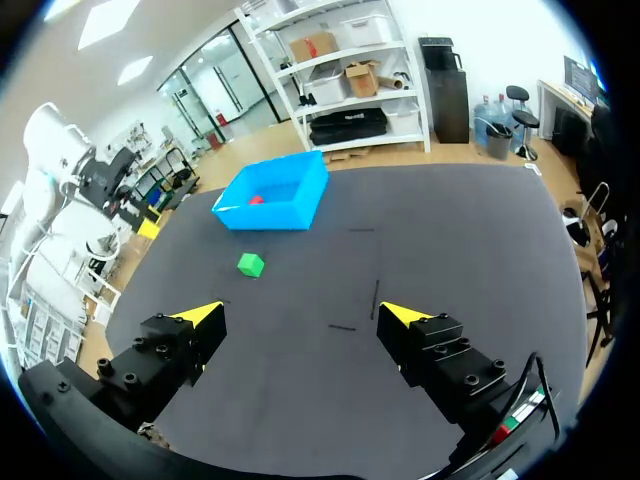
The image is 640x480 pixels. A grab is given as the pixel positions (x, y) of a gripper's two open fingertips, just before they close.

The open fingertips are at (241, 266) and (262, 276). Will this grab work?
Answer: Yes

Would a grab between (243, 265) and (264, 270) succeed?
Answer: Yes

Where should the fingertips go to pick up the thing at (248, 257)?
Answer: [[239, 275], [269, 259]]

